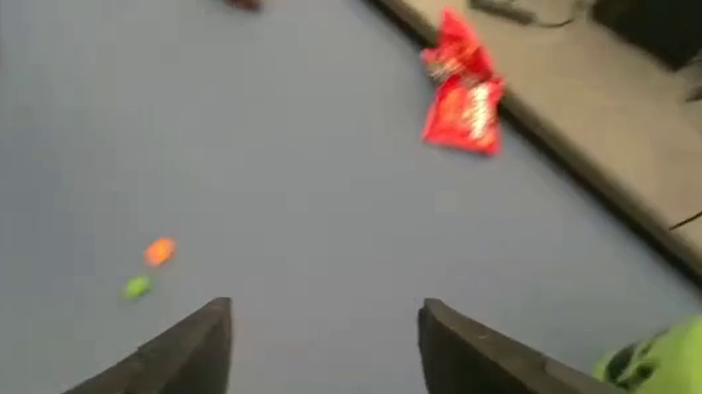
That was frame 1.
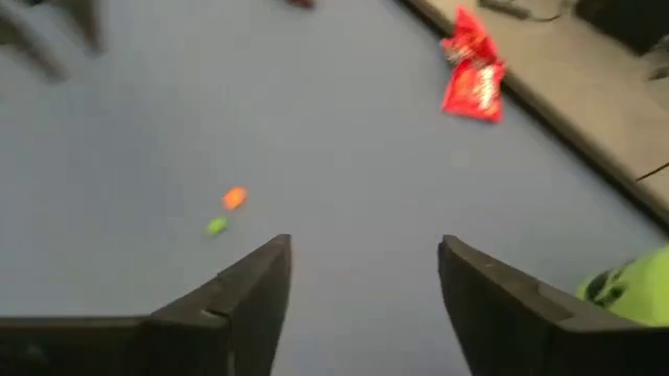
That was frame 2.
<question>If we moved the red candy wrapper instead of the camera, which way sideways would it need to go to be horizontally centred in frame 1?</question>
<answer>left</answer>
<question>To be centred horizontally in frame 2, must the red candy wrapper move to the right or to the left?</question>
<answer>left</answer>
